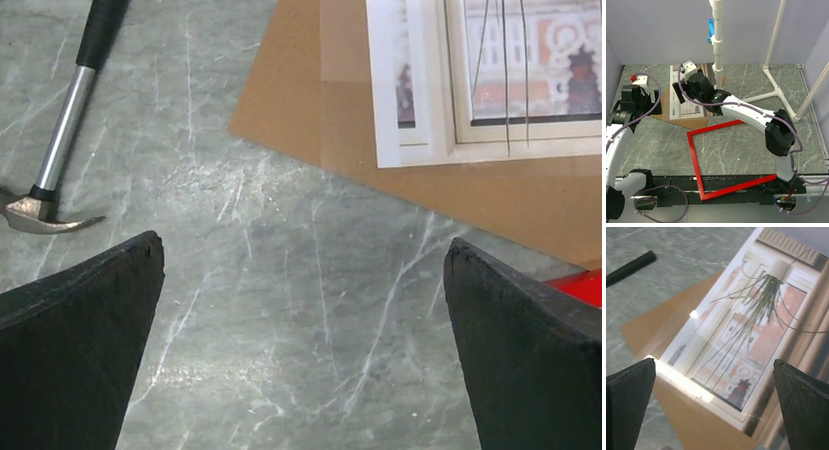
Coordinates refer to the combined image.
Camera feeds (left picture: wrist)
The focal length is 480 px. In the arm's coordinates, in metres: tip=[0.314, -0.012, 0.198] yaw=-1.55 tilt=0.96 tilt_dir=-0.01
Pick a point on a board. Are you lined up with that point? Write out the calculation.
Board: at (320, 107)
Going straight down, the gripper lands at: (304, 231)
Gap right in the image ≈ 0.010 m
Gap up in the image ≈ 0.086 m
Image right, in the arm's axes = (cos(yaw), sin(yaw)) = (cos(-1.55), sin(-1.55)) = (0.021, -1.000)
Image up, in the arm's axes = (-sin(yaw), cos(yaw)) = (1.000, 0.021)
Move = gap right × image right + gap up × image up = 0.010 × (0.021, -1.000) + 0.086 × (1.000, 0.021) = (0.086, -0.008) m
Target = tip + move = (0.314, -0.012) + (0.086, -0.008) = (0.400, -0.020) m
Length of the move = √(0.086² + (-0.008)²) = 0.086 m
Lined up (within 0.02 m)? 0.086 ≥ 0.02, so no
